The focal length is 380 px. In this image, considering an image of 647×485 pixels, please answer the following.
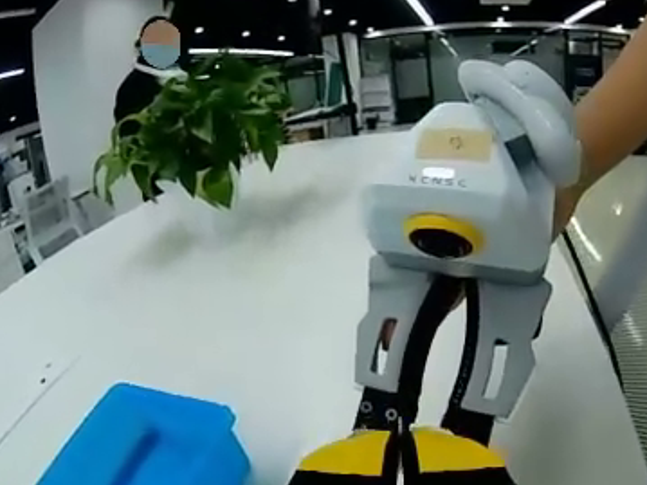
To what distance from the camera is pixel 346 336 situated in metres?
0.355

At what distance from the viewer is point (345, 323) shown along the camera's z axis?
375mm

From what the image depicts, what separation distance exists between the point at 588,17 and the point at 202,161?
622.5 centimetres

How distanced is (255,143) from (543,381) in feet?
1.944

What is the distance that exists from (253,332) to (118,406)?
173mm

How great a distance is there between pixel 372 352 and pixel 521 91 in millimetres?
128

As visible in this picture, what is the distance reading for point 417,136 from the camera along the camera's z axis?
12.4 cm

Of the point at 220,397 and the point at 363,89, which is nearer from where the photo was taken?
the point at 220,397

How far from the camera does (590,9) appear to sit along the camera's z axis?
3.863 meters

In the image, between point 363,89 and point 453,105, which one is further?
point 363,89

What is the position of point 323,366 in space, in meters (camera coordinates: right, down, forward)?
(-0.002, 0.108, 0.320)

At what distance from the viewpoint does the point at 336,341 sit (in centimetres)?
35.0

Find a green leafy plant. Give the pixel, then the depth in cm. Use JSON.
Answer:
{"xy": [200, 123], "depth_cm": 58.4}

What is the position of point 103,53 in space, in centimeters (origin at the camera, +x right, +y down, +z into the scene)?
(-198.3, -160.6, 259.5)

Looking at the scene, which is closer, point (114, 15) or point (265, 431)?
point (265, 431)

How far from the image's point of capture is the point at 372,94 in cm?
553.8

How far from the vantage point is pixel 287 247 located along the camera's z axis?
59.8cm

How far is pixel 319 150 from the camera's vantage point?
5.039ft
